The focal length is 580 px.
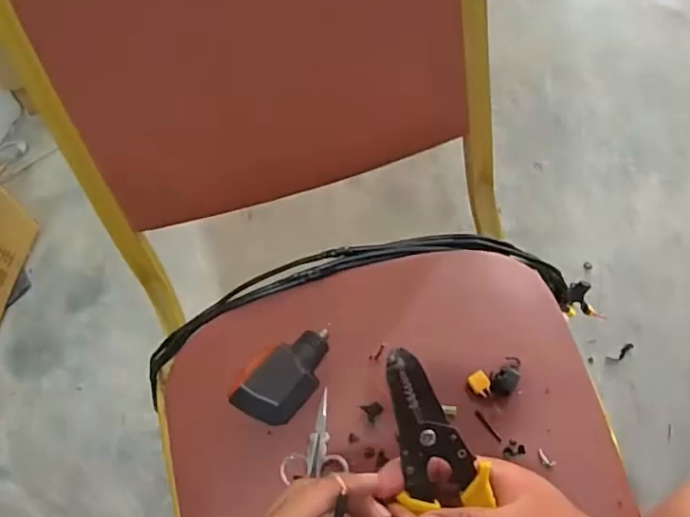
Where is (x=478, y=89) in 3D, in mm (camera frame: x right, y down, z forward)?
(122, -155, 510)

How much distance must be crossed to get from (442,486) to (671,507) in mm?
223

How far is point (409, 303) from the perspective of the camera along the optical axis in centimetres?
54.4

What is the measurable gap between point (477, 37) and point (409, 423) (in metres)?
0.342

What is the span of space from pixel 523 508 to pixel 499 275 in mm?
304

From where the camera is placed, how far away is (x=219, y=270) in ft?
3.627

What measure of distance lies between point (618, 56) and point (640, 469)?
3.081ft

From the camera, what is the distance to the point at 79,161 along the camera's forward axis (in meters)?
0.473

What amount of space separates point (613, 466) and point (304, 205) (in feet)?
2.817

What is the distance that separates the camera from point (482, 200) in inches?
24.41

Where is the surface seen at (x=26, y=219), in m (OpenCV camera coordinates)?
(-0.709, -0.076, 1.154)

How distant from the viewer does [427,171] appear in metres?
1.212

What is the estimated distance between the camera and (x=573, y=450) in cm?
45.2

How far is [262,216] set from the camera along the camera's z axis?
1.169 m

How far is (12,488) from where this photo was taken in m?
0.916

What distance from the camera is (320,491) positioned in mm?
271

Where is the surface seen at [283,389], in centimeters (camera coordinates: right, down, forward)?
(-5.1, 10.8, 47.0)
